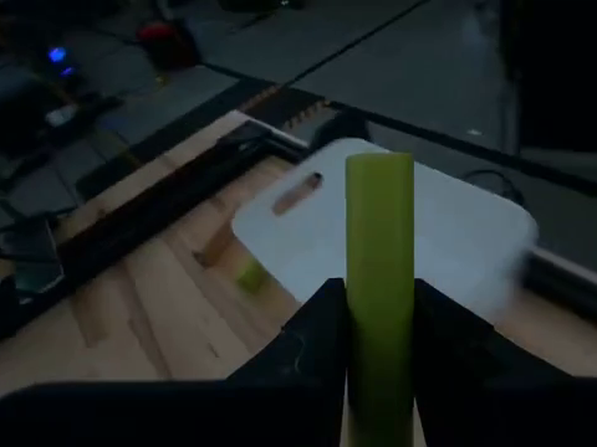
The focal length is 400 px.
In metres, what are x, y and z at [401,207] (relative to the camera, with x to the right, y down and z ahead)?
(0.022, -0.003, 0.085)

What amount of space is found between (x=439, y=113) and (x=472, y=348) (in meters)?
2.185

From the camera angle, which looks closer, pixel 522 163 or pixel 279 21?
pixel 522 163

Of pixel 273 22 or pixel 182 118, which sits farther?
pixel 273 22

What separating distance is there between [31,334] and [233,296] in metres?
0.229

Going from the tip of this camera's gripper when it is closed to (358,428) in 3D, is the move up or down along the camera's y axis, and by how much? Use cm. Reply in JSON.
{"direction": "down", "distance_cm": 2.7}

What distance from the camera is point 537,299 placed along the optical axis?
0.274m

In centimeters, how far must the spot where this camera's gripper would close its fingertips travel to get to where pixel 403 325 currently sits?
2.1

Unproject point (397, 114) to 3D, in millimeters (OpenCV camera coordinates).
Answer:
(542, -594, 2165)

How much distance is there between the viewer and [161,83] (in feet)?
11.697

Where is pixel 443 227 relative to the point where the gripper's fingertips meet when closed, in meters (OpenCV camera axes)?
(0.075, -0.016, 0.153)

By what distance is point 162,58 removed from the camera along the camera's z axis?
3.618 m

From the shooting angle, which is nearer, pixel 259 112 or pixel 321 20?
pixel 259 112

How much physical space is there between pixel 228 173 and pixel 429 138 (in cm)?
166.8

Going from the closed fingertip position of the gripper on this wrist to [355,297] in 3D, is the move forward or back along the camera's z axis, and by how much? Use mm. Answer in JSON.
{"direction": "back", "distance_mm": 19}

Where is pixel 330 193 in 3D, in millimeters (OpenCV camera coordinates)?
(29, -27, 365)

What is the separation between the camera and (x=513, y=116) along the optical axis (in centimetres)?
165.1

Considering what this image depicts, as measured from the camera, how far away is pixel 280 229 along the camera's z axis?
34.4 centimetres

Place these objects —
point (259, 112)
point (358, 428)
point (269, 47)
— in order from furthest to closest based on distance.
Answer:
point (269, 47)
point (259, 112)
point (358, 428)

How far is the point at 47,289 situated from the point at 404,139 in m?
1.849

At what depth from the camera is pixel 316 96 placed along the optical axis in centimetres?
261.2

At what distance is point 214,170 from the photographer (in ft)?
1.727

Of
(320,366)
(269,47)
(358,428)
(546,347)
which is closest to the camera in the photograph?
(320,366)

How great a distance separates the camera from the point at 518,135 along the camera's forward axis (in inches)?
63.57

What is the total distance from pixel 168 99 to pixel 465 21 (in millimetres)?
2289

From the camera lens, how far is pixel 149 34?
3.589 m

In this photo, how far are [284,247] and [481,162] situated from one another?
1.642m
